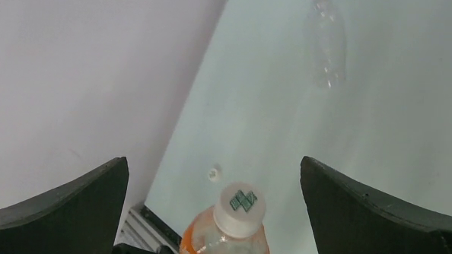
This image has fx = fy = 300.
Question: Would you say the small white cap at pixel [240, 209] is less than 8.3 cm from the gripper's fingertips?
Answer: yes

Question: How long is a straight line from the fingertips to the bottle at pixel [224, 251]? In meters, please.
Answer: 0.072 m

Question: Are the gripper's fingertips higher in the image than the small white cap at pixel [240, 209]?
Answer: yes

